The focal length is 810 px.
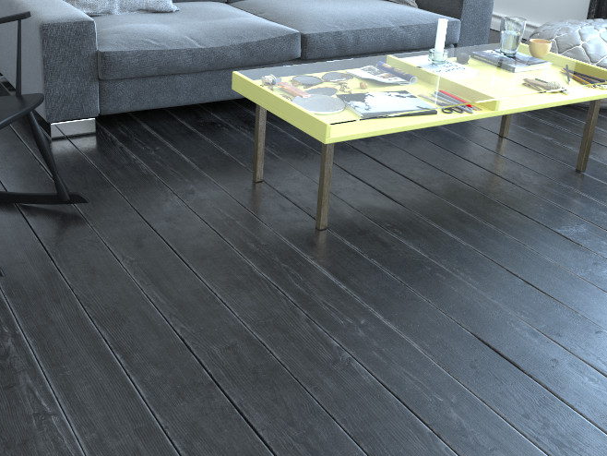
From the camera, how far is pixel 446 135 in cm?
359

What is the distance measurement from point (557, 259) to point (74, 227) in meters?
1.53

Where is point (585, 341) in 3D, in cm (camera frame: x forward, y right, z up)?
(220, 74, -29)

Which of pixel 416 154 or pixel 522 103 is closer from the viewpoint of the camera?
pixel 522 103

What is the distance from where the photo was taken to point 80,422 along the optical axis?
1756mm

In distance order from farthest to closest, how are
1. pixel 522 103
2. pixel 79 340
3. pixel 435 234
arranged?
pixel 522 103, pixel 435 234, pixel 79 340

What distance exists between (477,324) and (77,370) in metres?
1.05

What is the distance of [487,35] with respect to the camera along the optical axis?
428cm

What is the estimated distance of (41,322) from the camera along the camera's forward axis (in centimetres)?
208

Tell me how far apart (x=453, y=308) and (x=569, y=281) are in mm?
432

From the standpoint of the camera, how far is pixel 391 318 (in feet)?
7.28

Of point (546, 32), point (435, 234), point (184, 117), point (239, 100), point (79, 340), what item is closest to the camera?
point (79, 340)

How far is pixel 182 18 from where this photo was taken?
367 centimetres

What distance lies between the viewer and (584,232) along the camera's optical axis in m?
2.80

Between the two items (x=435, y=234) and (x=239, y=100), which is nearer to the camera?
(x=435, y=234)

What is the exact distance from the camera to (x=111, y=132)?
11.0 ft

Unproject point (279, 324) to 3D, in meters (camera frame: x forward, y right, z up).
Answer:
(2.15, -0.07, -0.25)

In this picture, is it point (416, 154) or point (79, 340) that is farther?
point (416, 154)

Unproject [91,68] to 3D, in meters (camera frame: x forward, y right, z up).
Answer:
(3.17, -0.85, 0.64)

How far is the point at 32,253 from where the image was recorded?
2.39 metres

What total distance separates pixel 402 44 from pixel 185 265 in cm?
202

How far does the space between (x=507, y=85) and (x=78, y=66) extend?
27.1 ft

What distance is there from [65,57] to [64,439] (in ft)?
6.00
